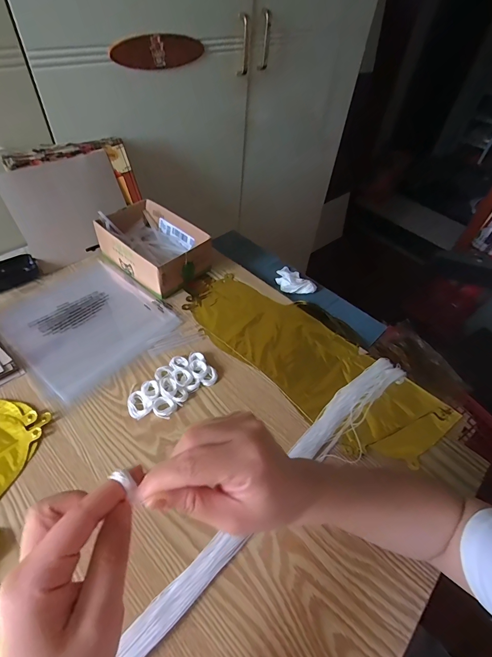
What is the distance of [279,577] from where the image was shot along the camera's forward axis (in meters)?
0.332

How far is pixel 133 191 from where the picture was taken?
0.681 m

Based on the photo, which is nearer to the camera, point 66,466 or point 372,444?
point 66,466

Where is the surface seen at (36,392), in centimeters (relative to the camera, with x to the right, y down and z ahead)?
(-28.0, 8.6, 44.2)

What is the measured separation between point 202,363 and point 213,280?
0.201m

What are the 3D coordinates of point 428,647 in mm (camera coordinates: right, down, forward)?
(229, 401, 416)

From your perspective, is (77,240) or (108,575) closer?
(108,575)

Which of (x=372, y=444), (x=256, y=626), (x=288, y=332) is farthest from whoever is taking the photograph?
(x=288, y=332)

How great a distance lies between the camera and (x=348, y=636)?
1.001 ft

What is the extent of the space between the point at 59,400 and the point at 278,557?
329 millimetres

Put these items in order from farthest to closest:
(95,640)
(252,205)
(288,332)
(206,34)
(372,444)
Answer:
(252,205) → (206,34) → (288,332) → (372,444) → (95,640)

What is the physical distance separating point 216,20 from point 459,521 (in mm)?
969

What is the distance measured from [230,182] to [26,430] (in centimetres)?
81.1

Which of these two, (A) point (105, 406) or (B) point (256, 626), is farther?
(A) point (105, 406)

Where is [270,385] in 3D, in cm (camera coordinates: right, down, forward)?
(3.5, 8.3, 47.8)

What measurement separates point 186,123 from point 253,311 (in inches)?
22.32

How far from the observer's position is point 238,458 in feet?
0.619

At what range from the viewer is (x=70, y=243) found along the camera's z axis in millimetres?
625

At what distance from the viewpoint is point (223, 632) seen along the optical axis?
11.87 inches

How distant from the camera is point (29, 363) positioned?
0.468 m

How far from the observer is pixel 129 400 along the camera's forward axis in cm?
43.9

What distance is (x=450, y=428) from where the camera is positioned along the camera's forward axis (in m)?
0.463

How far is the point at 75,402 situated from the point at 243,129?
0.782 m
